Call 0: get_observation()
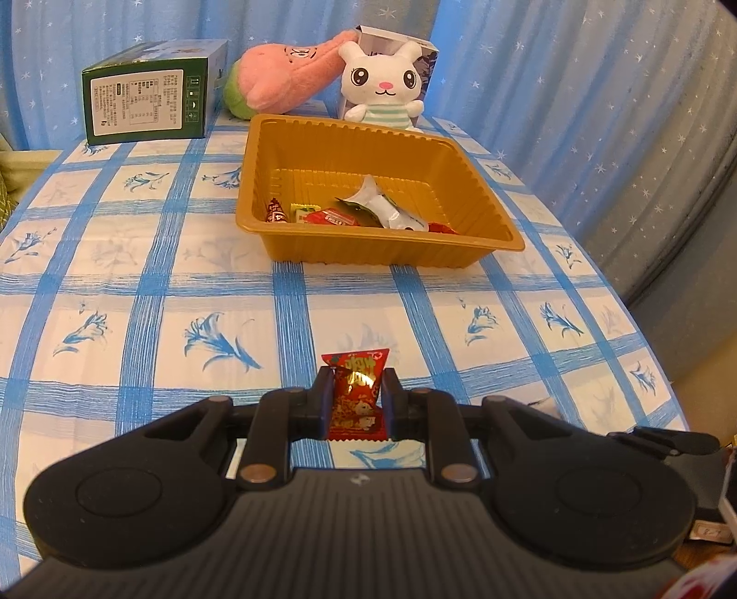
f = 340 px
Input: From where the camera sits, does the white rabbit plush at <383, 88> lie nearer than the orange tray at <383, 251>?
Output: No
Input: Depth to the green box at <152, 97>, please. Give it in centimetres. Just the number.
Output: 36.4
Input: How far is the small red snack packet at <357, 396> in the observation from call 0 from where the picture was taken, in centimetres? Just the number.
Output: 14.4
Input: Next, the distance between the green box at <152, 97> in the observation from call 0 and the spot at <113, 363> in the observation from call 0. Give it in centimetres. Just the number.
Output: 38.3
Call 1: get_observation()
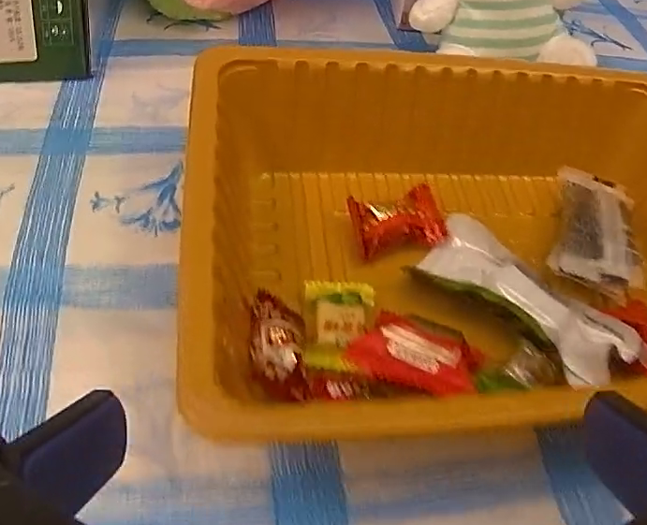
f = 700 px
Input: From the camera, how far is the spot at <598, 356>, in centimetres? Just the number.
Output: 28.1
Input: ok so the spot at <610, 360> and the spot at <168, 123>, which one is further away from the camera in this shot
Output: spot at <168, 123>
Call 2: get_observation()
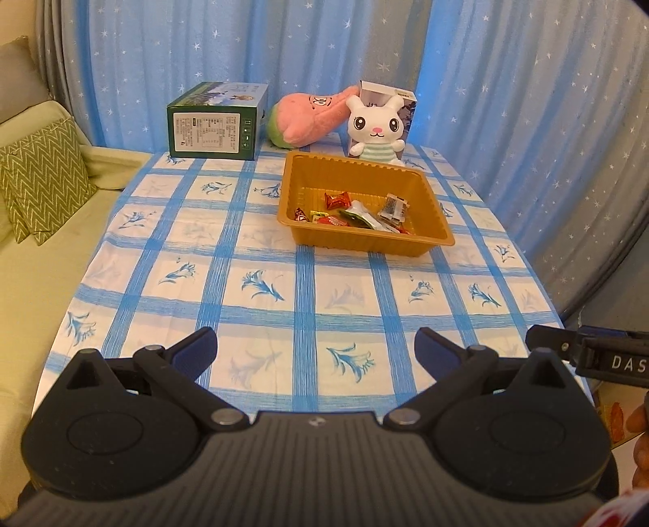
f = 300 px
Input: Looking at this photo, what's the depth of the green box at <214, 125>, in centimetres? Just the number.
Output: 58.0
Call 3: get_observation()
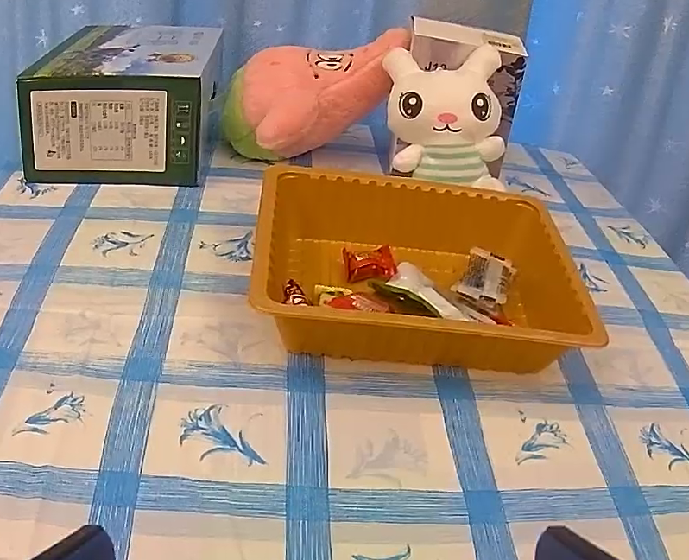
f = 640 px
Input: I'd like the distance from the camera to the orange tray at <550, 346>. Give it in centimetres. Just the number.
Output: 47.9
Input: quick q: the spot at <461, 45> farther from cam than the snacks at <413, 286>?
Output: Yes
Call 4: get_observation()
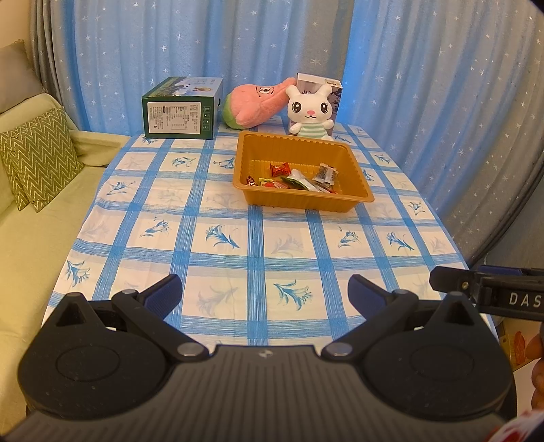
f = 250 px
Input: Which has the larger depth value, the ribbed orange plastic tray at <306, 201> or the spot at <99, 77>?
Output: spot at <99, 77>
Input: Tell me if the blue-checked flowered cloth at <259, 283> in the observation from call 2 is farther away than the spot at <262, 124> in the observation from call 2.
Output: No
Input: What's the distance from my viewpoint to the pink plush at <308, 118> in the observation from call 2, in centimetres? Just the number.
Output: 64.6
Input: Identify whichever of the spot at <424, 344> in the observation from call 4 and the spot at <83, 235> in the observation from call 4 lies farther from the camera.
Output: spot at <83, 235> in the observation from call 4
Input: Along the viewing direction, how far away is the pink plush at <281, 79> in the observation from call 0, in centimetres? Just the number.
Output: 44.6
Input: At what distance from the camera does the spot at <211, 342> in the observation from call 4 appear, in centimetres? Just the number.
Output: 29.6
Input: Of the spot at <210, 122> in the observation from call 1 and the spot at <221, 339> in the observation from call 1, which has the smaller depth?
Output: spot at <221, 339> in the observation from call 1
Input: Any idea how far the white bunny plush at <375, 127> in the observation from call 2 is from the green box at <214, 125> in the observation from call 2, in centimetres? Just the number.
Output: 34.2
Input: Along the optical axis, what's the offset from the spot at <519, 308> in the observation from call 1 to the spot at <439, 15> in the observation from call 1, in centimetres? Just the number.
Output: 12.8
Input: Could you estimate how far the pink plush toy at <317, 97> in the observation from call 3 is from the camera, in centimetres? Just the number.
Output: 72.7
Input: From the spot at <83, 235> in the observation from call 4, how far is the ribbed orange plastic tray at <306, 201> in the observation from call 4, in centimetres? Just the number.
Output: 42.9
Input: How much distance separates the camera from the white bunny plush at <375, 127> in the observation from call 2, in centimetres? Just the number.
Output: 59.4
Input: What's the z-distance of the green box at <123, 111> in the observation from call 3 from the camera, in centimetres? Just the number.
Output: 63.9
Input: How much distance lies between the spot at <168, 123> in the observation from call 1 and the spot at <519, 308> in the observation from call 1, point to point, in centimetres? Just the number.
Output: 23.5
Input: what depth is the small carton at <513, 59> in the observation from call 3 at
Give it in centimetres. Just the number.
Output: 69.8
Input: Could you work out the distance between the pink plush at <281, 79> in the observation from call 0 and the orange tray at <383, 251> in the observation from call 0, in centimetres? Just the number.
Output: 34.9
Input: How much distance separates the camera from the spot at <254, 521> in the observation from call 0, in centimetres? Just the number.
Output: 4.6
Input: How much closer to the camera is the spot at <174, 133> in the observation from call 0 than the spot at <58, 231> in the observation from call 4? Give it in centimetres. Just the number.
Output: 34.8
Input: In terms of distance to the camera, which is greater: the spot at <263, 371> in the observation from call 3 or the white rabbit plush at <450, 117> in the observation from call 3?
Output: white rabbit plush at <450, 117> in the observation from call 3
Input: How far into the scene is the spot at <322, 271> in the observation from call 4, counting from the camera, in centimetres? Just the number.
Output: 40.4
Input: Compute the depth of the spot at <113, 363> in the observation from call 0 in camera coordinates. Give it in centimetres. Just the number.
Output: 20.3
